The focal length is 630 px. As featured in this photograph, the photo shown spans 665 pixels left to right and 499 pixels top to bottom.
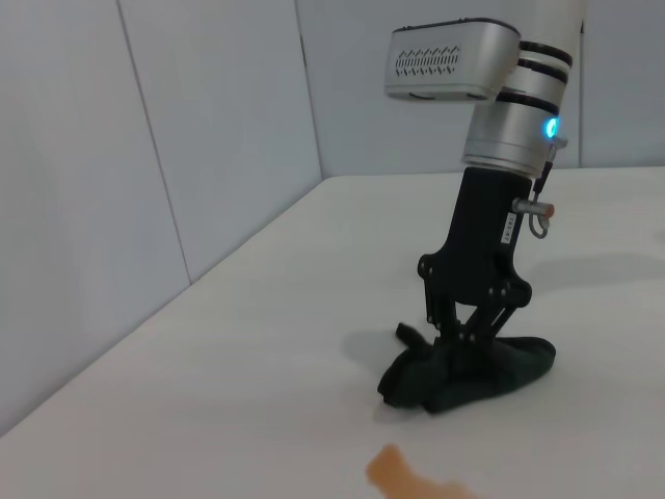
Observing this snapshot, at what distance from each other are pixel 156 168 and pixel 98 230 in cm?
10.1

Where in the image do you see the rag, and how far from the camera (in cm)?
[468, 369], 45.5 cm

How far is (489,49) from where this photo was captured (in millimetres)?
372

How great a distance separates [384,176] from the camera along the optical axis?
0.990 metres

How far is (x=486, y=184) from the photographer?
0.427 meters

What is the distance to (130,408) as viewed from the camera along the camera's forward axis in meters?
0.510

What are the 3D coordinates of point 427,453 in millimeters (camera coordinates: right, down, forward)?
(67, 132, 417)

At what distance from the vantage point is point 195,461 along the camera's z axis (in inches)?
17.37

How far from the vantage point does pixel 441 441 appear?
1.398 ft

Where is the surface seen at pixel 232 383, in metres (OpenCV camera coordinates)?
(-0.077, 0.108, 0.522)

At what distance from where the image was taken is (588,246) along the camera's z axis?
2.195 ft

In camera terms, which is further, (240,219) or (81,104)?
(240,219)

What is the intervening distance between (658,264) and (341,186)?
48.2 cm

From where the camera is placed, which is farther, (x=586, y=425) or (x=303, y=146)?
(x=303, y=146)

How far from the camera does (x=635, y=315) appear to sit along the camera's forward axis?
53.7 cm

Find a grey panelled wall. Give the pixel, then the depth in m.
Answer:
(157, 155), 0.657 m

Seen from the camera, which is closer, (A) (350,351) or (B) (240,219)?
(A) (350,351)

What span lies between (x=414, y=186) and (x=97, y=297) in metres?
0.500

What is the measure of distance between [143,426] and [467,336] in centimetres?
25.3
